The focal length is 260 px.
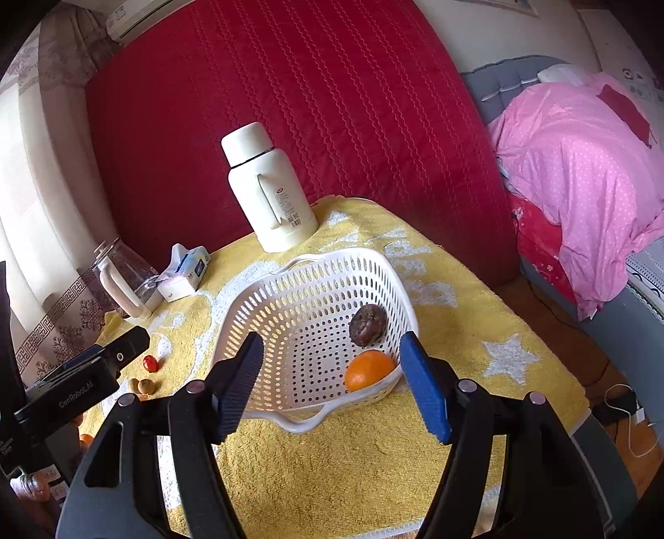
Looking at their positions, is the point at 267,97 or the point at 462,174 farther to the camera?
the point at 462,174

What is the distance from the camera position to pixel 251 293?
0.269m

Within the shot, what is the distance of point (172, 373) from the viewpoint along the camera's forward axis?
1.001ft

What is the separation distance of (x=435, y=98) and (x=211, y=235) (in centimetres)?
111.0

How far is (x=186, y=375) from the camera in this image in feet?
0.967

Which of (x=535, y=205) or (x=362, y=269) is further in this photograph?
(x=535, y=205)

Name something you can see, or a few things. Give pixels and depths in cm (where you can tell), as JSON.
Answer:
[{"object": "pink dotted quilt", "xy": [581, 166]}, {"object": "wrinkled dark round fruit", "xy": [367, 326], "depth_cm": 22.2}]

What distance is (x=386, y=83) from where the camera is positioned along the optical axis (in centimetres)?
79.9

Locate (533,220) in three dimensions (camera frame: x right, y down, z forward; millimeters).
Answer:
(896, -228, 836)

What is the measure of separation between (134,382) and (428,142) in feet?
3.755

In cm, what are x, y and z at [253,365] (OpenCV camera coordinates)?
(-3.3, 4.1, 10.2)

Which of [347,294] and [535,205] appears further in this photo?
[535,205]

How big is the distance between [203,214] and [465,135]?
1.152 m

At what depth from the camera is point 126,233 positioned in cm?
95.1

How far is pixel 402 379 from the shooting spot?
19.9cm

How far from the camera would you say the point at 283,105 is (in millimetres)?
829

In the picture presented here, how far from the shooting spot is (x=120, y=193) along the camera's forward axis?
878mm

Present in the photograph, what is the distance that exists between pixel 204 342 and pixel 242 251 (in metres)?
0.259
